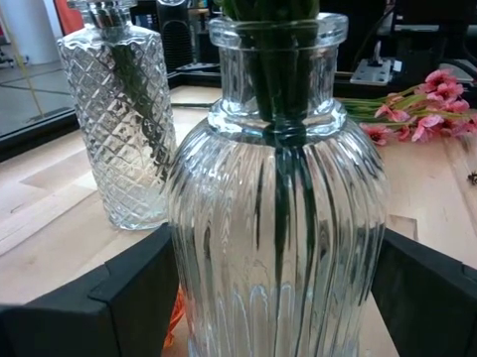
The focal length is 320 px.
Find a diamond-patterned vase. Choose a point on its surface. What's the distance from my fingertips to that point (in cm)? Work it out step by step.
Where the fingertips would meet: at (274, 237), depth ≈ 11.0 cm
Diamond-patterned vase: at (112, 56), depth ≈ 16.2 cm
Forward = object depth - fingertip depth = 16.2 - 11.0 = 5.2 cm
Right of the fingertips ≈ -7.7 cm
Down from the fingertips ≈ -8.3 cm
Total distance = √(forward² + right² + down²) = √(5.2² + (-7.7)² + (-8.3)²) = 12.5 cm
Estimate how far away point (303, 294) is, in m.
0.081
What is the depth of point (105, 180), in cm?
19.7
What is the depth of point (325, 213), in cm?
7.4
